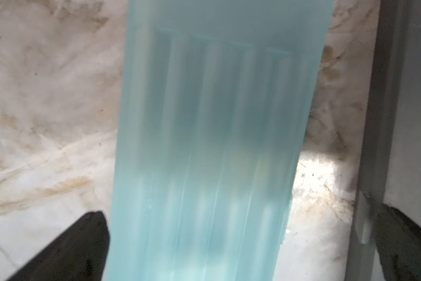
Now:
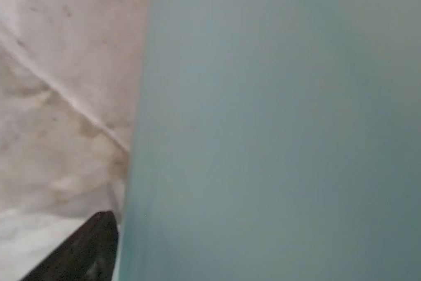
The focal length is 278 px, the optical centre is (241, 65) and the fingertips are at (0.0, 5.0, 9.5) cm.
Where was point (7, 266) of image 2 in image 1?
[106, 183]
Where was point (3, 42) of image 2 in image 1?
out of view
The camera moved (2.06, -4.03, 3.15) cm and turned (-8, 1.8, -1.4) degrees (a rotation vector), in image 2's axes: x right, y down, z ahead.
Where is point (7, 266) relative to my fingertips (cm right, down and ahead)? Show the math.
Same point in image 1: (106, 183)
Lens distortion: small
Without the rotation = (106, 183) rotated by (8, -1.8, 1.4) degrees = (99, 138)
Disparity in y = 138 - 266 = -128 px
Pixels from centre = 138 - 65 = 73 px
Depth = (focal length * move down - pixels from centre * move ahead) / disparity = (278 * (-4.03) - 73 * 3.15) / (-128) = (-1120.34 - 229.95) / (-128) = -1350.29 / (-128) = 10.5 cm
Right of the camera ≈ -8.9 cm
Down from the camera ≈ 7.1 cm
Offset = (right, down, depth) - fingertips = (-8.9, 7.1, 10.5) - (0.0, 5.0, 9.5) = (-8.9, 2.1, 1.0) cm
Would the fingertips close on that exact spot? no
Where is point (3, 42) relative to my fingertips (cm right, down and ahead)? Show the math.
Same point in image 1: out of view, so can't triangulate
Depth by eye ≈ 8.1 cm
Right of the camera = (x - centre x) * depth / focal length = (3 - 241) * 8.1 / 278 = -6.9 cm
Down from the camera = (y - centre y) * depth / focal length = (42 - 65) * 8.1 / 278 = -0.7 cm
Offset = (right, down, depth) - fingertips = (-6.9, -0.7, 8.1) - (0.0, 5.0, 9.5) = (-6.9, -5.7, -1.4) cm
Would the fingertips close on that exact spot? no
